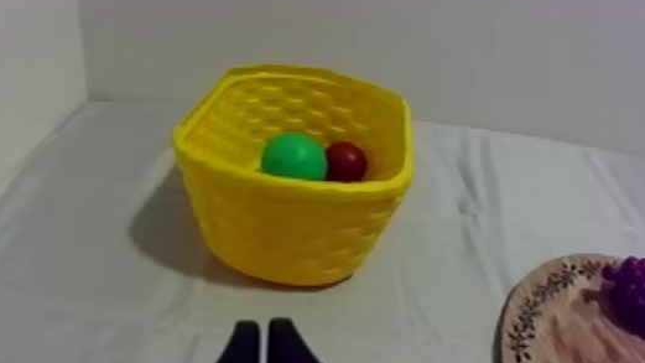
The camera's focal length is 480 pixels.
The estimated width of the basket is 6.8 in.
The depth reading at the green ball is 18.0 in.
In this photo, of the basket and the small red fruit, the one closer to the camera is the basket.
